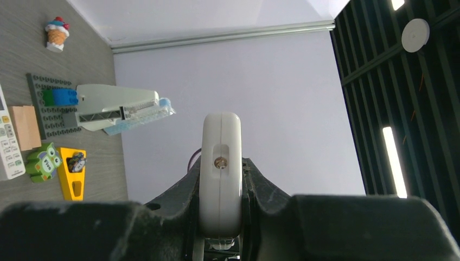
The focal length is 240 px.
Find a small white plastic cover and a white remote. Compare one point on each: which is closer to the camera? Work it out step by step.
Small white plastic cover: pixel (221, 183), depth ~ 9.2 cm
White remote: pixel (12, 163), depth ~ 35.6 cm
Comparison: 9.2 < 35.6
Answer: small white plastic cover
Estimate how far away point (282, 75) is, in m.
1.000
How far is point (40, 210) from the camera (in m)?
0.032
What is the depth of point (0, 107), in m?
0.353
